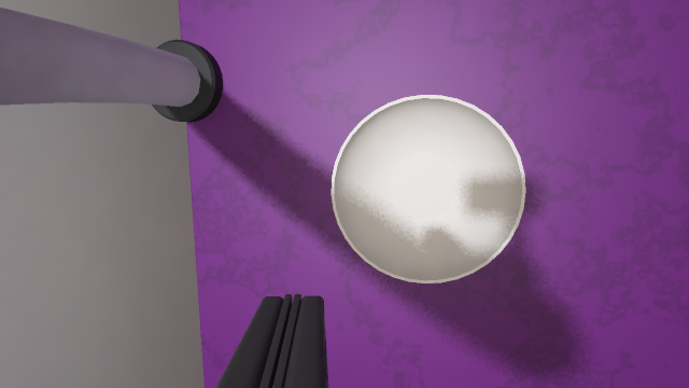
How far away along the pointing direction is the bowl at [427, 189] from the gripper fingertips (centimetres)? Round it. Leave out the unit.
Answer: 31
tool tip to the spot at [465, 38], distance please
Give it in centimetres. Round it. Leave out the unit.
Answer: 37
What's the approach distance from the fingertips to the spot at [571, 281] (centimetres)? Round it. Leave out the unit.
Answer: 27
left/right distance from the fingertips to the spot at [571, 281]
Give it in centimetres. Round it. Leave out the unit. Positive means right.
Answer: 25
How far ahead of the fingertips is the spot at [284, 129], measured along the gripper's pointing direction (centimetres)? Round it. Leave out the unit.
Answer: 35
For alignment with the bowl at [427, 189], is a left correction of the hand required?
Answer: No
